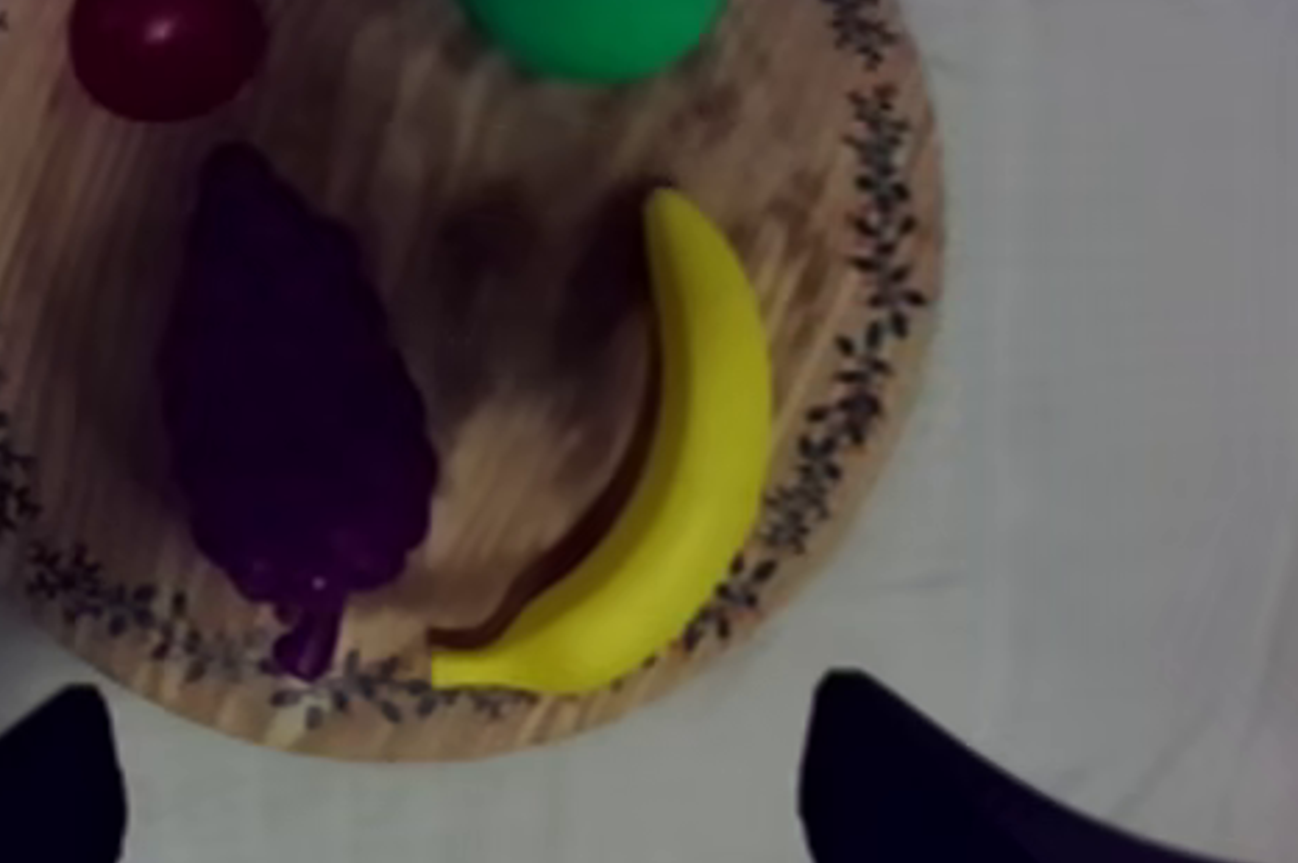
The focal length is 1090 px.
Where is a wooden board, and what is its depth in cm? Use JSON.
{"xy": [480, 162], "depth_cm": 27.8}
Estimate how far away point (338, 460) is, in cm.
24.3
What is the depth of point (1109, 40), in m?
0.31
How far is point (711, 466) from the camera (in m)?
0.27
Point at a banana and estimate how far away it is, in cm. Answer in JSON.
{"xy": [622, 602], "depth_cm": 28.4}
